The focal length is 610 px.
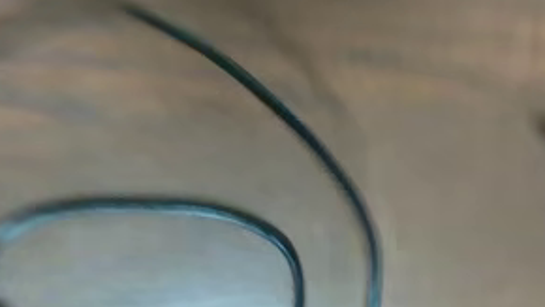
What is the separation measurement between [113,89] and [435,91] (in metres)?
0.136

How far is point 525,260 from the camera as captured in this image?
26.9 centimetres

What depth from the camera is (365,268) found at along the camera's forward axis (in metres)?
0.261

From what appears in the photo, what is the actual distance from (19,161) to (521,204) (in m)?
0.214

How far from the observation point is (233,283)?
0.256 m

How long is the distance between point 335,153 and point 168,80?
76 millimetres

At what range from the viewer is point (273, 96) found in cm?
26.0

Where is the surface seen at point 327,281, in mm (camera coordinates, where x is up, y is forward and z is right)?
(-55, 260, 24)

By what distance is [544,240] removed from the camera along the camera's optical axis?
0.886ft

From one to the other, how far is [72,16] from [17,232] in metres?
0.088

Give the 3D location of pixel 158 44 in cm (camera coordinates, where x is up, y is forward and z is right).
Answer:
(4.4, 25.6, -4.5)

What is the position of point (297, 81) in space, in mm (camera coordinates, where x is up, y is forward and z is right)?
(30, 261, 12)

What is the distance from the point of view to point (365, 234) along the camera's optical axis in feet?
0.859

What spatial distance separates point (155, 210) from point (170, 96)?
46 millimetres

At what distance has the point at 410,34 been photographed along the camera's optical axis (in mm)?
267

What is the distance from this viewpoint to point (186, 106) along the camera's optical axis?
256 mm

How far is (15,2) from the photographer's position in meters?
0.251

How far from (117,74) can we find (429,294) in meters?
0.162
